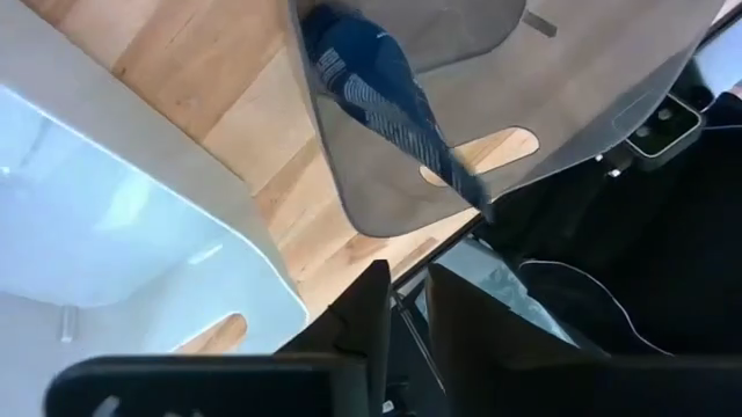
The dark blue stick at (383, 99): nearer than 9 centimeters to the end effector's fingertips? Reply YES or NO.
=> YES
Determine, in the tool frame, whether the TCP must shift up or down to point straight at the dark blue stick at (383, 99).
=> up
